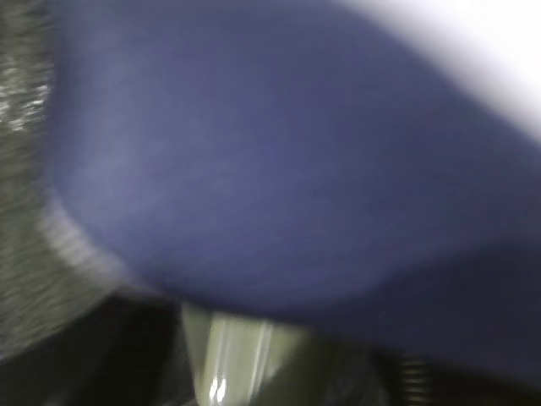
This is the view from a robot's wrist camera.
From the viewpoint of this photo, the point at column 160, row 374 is 0.073 metres away.
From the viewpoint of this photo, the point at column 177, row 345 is 0.086 metres away.
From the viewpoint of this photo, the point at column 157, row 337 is 0.077 metres away.
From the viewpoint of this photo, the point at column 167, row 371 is 0.079 metres away.
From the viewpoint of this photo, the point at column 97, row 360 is 0.067 metres away.
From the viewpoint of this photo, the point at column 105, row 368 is 0.065 metres away.
